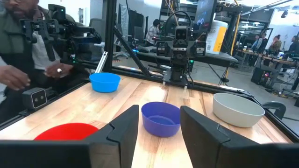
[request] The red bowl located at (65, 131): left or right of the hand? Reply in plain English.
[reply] To grasp the red bowl located at (65, 131), the jaws have to slide left.
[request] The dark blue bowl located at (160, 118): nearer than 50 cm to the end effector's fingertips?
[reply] yes
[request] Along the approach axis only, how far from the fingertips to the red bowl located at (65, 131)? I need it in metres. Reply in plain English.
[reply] The approach depth from the fingertips to the red bowl located at (65, 131) is about 0.153 m.
